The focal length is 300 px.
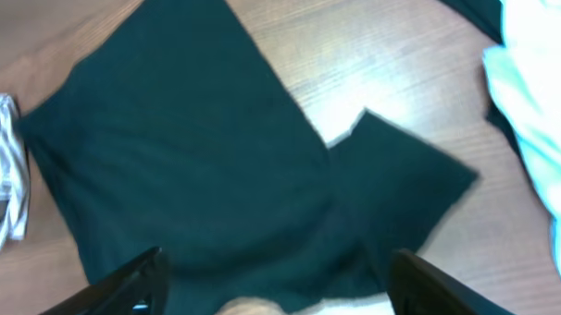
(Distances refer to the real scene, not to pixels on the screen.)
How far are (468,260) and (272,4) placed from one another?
0.420 metres

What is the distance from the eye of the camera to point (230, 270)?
445mm

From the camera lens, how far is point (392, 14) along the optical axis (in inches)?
14.91

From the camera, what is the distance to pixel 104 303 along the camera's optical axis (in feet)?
0.201

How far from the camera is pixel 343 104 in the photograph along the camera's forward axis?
39.7 centimetres

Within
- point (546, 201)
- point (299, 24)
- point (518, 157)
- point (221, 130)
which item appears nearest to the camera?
point (546, 201)

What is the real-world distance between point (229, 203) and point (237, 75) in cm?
19.1

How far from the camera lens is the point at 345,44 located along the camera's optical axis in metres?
0.397

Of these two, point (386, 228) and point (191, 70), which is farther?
point (191, 70)

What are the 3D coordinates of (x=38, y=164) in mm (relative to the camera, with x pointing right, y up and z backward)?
(-469, -14, -571)

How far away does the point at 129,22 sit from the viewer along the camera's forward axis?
506 millimetres

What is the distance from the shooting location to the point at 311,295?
408mm

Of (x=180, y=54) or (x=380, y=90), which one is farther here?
(x=180, y=54)

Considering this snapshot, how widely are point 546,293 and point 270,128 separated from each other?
14.61 inches

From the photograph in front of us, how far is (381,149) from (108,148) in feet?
1.473

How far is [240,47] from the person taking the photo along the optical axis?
442 millimetres

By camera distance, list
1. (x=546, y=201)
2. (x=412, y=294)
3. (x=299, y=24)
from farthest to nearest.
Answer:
(x=299, y=24)
(x=546, y=201)
(x=412, y=294)

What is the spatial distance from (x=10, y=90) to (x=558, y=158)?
0.891 meters

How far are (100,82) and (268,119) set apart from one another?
12.89 inches

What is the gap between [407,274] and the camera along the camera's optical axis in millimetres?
81

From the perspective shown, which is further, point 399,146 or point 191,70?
point 191,70

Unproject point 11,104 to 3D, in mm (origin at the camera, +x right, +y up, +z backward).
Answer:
(-526, 103, -574)

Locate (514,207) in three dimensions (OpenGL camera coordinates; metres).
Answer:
(0.264, -0.056, -0.339)
